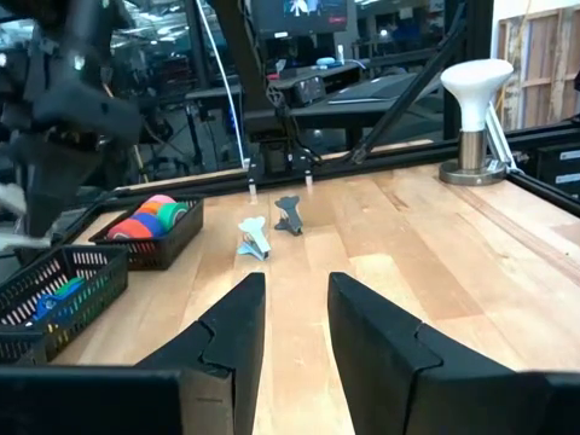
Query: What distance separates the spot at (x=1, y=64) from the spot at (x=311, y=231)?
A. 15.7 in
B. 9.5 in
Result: A.
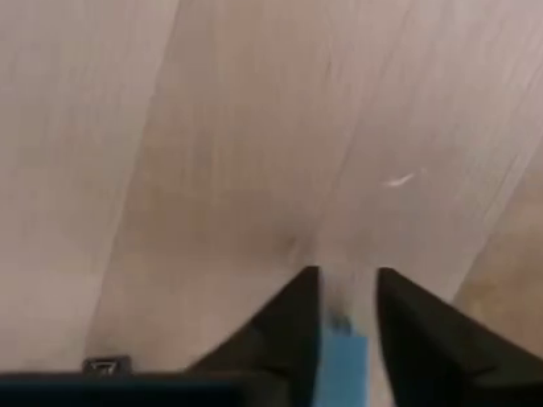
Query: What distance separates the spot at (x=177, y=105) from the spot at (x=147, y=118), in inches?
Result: 0.3 in
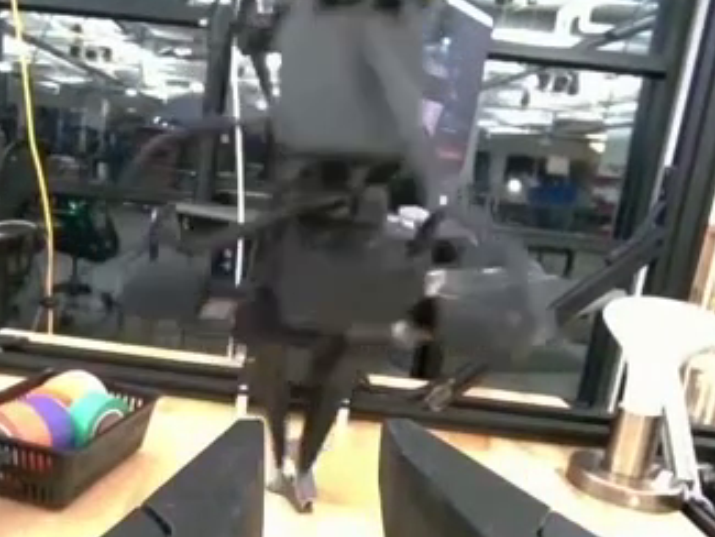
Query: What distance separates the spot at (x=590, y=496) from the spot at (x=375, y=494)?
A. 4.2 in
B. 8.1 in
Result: B.
